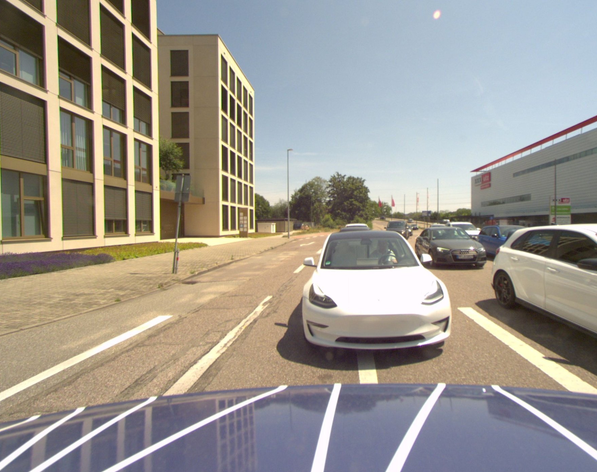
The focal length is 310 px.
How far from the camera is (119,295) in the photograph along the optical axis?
9085 mm

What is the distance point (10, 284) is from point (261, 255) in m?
11.0

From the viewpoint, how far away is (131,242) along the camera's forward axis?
21962 millimetres

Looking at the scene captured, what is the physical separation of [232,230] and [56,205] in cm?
2405

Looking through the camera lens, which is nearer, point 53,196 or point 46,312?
point 46,312

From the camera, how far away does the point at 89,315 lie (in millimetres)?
7220

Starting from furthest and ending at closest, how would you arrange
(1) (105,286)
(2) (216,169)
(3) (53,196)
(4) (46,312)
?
1. (2) (216,169)
2. (3) (53,196)
3. (1) (105,286)
4. (4) (46,312)

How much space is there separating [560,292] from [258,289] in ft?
22.8

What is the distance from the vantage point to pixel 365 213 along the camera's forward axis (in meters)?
76.4

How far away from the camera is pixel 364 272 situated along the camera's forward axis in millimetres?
4830

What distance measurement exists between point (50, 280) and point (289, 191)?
2620 centimetres

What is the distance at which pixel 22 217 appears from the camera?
607 inches

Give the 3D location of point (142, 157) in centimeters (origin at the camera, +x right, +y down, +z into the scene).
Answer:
(-1138, -587, 2470)

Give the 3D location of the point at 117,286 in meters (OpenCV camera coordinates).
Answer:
(-5.26, 1.50, 10.01)

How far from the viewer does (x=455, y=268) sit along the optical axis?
30.3 feet

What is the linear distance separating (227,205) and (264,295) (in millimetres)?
32739

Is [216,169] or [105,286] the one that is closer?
[105,286]

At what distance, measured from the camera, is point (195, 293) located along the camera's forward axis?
895cm

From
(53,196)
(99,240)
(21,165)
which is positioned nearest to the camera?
(21,165)

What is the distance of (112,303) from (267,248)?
15787 millimetres

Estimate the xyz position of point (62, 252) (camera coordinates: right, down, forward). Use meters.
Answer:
(-11.49, 0.76, 17.06)

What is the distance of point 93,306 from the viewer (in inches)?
314

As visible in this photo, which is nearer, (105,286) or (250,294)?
(250,294)
